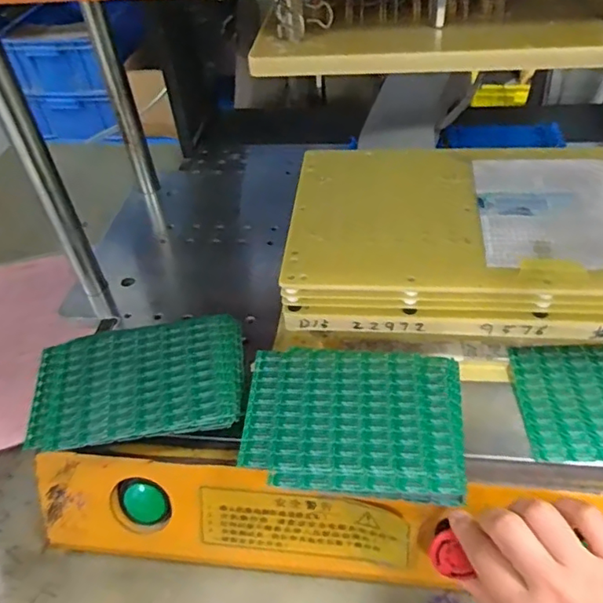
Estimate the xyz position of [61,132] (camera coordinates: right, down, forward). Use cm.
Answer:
(-68.6, -48.4, 159.0)

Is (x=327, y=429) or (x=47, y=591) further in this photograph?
(x=47, y=591)

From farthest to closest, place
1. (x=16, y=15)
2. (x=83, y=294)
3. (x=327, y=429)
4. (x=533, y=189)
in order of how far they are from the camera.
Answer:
(x=16, y=15) → (x=83, y=294) → (x=533, y=189) → (x=327, y=429)

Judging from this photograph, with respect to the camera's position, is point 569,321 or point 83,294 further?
point 83,294

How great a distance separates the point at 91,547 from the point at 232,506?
0.122 meters

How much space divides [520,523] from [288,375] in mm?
180

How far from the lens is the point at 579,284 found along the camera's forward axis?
399 millimetres

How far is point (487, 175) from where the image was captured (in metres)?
0.491

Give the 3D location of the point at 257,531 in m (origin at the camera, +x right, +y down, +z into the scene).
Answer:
(-0.033, 0.172, 0.417)

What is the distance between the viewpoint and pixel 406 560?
1.317 feet

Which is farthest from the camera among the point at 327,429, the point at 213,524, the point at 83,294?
the point at 83,294

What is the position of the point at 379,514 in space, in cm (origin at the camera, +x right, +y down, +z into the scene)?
(5.6, 15.2, 39.5)

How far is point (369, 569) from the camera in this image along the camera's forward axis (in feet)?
1.351

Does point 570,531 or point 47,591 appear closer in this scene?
point 570,531

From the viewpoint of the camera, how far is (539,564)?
31.0 cm

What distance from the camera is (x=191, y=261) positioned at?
0.747m

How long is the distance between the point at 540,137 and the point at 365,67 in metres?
0.386

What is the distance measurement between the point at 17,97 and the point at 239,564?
396 millimetres

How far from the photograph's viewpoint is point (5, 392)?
0.573 metres

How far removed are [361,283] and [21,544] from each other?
34.3 cm

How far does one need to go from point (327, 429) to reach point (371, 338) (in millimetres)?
122

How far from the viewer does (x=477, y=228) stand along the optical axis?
1.451 feet

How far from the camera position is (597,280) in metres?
0.398
